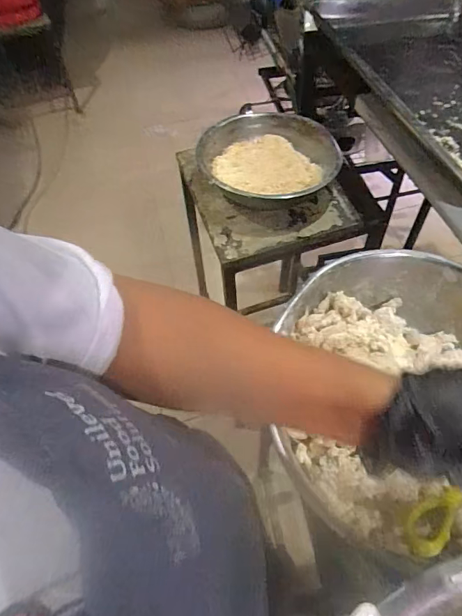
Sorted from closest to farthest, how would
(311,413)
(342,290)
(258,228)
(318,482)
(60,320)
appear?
(60,320) < (311,413) < (318,482) < (342,290) < (258,228)

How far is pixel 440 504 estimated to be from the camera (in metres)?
0.358

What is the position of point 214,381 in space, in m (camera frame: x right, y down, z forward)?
(-0.010, 0.050, 0.310)

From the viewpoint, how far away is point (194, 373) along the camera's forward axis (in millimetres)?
312

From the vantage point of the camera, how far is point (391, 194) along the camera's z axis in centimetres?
123.2

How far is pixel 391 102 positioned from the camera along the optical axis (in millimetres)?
547

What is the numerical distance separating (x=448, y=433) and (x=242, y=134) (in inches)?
26.46

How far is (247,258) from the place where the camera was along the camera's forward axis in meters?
0.658

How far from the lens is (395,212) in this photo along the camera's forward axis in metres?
1.767

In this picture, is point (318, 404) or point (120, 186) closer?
point (318, 404)

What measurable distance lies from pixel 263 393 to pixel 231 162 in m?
0.542

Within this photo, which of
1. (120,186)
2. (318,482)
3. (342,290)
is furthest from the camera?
(120,186)

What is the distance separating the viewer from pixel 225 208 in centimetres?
71.4

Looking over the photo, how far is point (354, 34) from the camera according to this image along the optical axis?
0.811m

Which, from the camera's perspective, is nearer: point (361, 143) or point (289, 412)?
point (289, 412)

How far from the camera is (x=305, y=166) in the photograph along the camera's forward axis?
74.1cm

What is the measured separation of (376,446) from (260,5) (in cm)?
106.6

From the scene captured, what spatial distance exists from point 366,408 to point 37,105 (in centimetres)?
240.3

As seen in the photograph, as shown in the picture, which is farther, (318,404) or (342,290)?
(342,290)

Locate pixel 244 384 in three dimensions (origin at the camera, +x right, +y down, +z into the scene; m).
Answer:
(0.010, 0.052, 0.305)

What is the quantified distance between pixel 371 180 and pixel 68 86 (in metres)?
1.727

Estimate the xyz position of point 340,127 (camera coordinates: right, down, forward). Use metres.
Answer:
(0.343, -0.570, 1.242)

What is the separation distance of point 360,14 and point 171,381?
2.778ft
